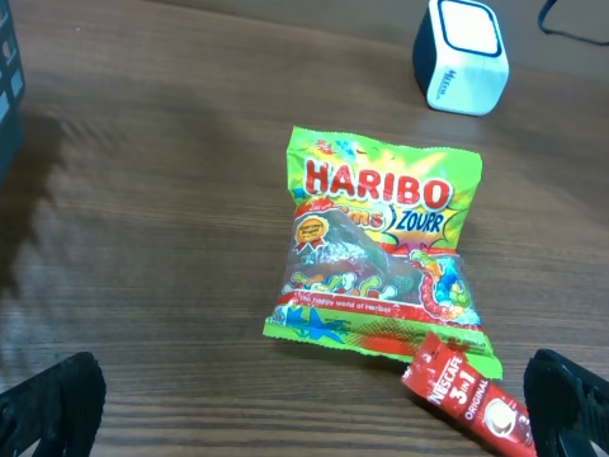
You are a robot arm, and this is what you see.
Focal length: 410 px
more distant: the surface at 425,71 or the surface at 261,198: The surface at 425,71.
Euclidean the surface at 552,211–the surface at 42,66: 20 inches.
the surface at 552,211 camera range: 15 inches.
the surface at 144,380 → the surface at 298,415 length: 3 inches.
